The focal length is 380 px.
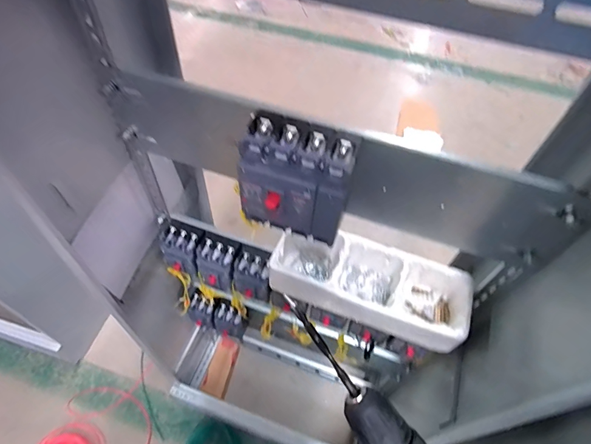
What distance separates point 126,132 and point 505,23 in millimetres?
546

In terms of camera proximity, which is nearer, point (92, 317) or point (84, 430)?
point (84, 430)

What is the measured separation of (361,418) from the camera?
296 millimetres

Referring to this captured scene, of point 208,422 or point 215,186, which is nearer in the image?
point 208,422

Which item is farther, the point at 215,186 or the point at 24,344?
the point at 215,186

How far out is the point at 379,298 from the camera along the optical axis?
71.1 centimetres

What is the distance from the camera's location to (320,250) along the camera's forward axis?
2.507ft

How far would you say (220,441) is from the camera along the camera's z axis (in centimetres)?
136.6

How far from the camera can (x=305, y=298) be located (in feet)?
2.31

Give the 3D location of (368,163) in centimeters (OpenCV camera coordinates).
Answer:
(15.2, -12.1, 81.3)

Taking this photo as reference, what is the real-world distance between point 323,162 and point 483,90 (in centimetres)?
236.7

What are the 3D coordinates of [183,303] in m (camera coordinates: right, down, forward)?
(-0.280, 0.203, 0.943)

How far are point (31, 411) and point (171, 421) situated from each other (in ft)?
1.78

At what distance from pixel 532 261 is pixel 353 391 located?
376 millimetres

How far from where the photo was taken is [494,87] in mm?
2435

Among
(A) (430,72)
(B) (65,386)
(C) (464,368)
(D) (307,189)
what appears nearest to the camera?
(D) (307,189)

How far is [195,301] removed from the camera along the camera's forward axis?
1050 mm

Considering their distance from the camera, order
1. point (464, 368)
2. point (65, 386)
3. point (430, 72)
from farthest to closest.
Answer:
point (430, 72) → point (65, 386) → point (464, 368)

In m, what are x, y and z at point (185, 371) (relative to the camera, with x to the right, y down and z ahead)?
(-0.423, 0.575, 1.454)

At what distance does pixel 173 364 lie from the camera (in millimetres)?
1219

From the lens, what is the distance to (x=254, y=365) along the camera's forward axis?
1476 millimetres

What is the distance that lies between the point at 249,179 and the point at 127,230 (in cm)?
40.8

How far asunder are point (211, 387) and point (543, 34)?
1430mm
